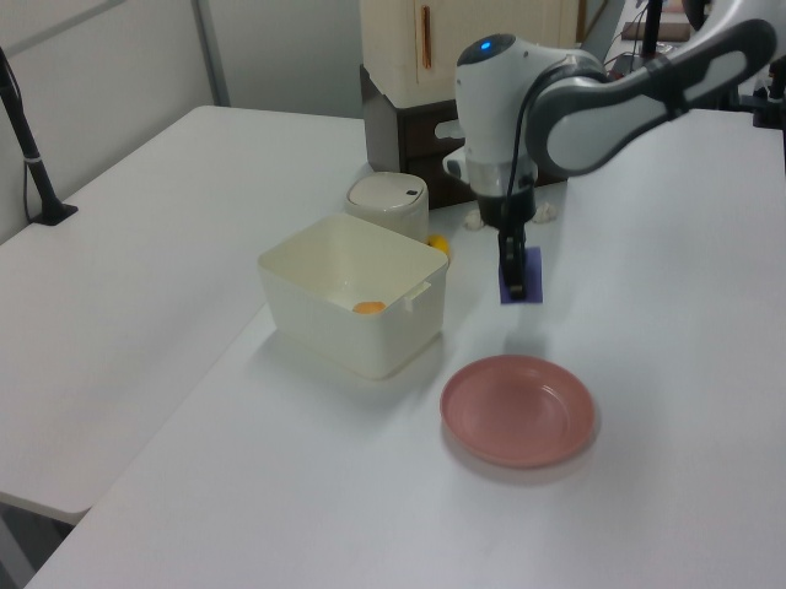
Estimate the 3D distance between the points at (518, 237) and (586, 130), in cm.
24.1
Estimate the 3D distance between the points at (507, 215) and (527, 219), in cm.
2.9
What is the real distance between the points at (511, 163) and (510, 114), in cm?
6.2
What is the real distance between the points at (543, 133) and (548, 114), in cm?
1.9
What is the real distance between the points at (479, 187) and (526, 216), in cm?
7.5
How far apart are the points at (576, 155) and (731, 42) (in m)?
0.180
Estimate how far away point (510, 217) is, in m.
0.953
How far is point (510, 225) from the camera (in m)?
0.960
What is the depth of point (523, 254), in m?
0.997
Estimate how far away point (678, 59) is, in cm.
74.9
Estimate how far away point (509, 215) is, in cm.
95.1
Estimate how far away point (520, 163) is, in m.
0.905
